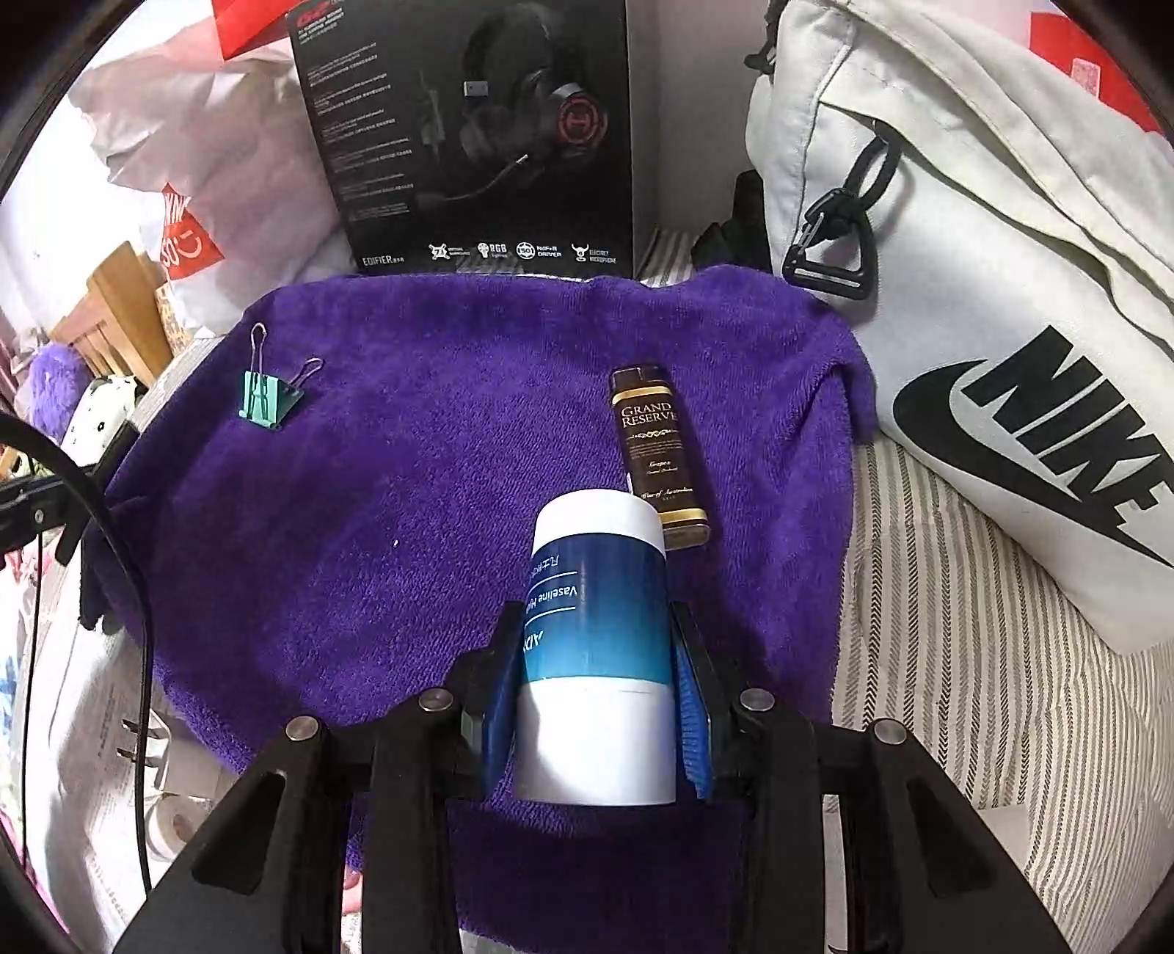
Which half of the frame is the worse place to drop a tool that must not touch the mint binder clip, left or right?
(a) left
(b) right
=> (a)
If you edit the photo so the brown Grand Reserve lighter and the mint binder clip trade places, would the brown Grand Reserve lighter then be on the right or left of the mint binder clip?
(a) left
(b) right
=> (a)
